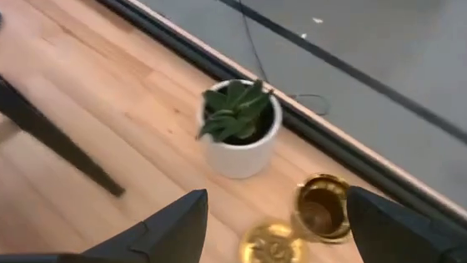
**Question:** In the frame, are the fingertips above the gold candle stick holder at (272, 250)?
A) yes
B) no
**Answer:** A)

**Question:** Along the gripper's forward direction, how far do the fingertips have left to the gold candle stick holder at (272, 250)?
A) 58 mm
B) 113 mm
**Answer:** B)

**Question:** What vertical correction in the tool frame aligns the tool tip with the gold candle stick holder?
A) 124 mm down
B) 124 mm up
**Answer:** A)

